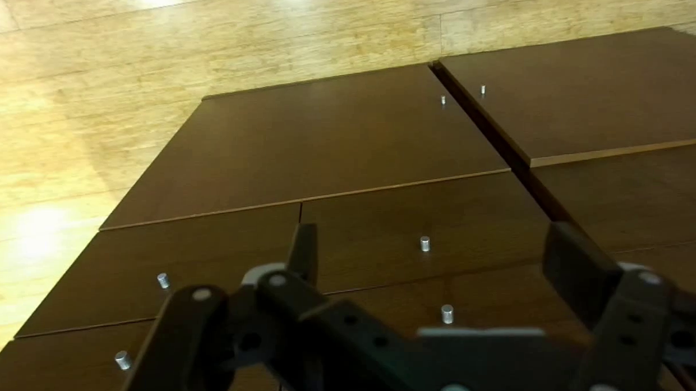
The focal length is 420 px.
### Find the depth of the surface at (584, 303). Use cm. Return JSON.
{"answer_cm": 13.3}

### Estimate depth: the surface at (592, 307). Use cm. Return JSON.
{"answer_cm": 12.9}

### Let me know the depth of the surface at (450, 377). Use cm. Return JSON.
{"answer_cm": 7.4}

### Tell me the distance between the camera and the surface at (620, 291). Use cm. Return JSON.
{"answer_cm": 10.9}

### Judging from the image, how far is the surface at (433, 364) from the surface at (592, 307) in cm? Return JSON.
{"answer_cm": 8.0}

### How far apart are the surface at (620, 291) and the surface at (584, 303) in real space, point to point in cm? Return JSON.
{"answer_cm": 2.6}

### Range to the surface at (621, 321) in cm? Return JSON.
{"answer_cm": 9.1}

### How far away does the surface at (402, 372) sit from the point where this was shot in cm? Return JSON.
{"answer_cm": 7.5}

